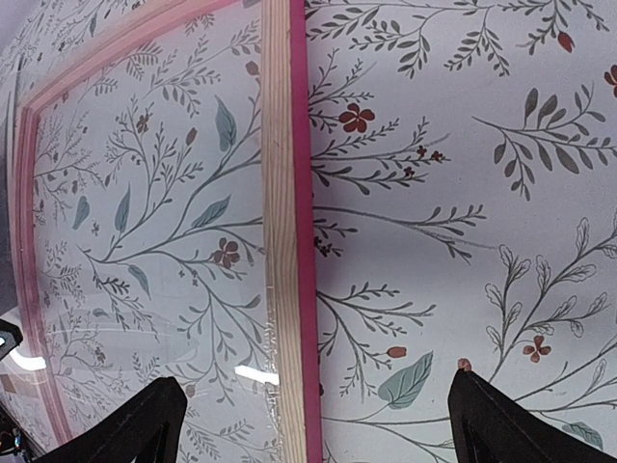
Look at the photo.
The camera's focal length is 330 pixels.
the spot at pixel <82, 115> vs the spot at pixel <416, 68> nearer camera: the spot at pixel <416, 68>
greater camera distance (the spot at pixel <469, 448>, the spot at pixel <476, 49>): the spot at pixel <476, 49>
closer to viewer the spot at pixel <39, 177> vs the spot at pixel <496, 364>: the spot at pixel <496, 364>
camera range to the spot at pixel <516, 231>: 11 cm
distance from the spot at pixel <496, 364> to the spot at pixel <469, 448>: 5 cm
